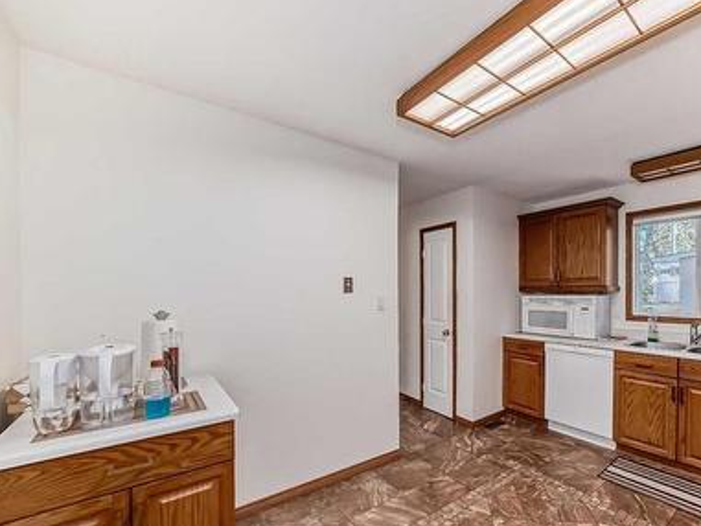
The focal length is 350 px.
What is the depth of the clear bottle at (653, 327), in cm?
300.9
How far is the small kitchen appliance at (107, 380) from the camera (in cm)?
122.9
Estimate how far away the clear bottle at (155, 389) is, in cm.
128.8
